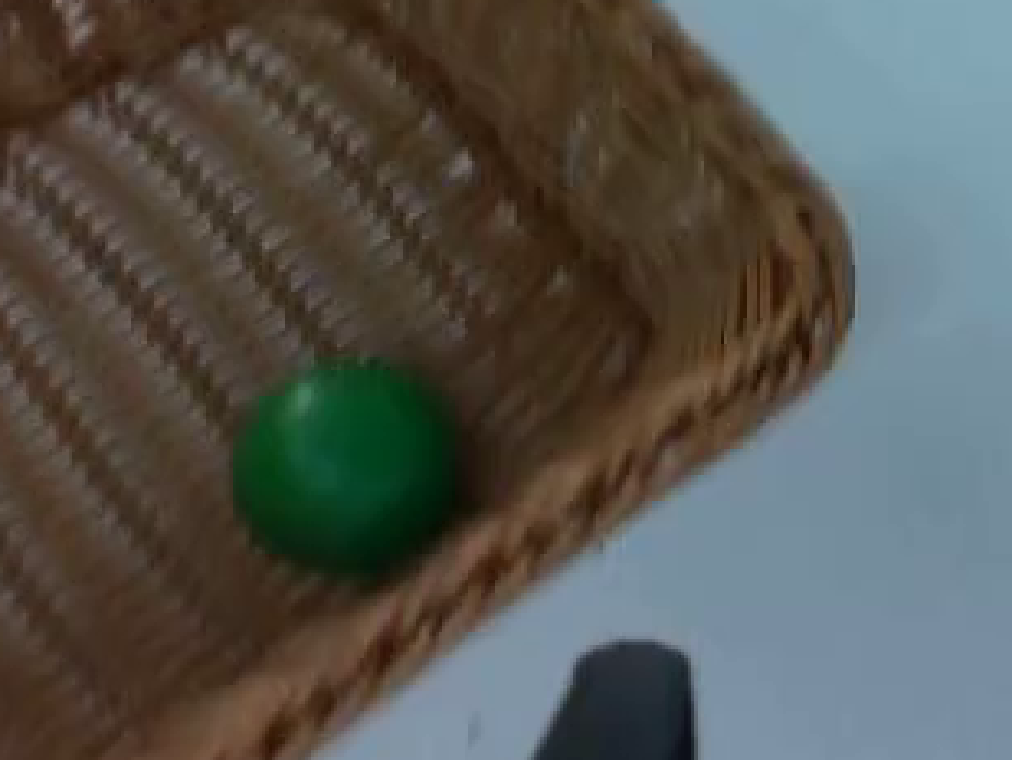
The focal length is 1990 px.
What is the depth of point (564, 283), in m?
0.589
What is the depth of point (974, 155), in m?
0.625
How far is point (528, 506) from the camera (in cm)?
43.8
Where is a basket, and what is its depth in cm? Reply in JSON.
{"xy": [250, 73], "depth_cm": 61.3}
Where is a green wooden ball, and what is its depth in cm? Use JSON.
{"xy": [345, 466], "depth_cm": 51.1}
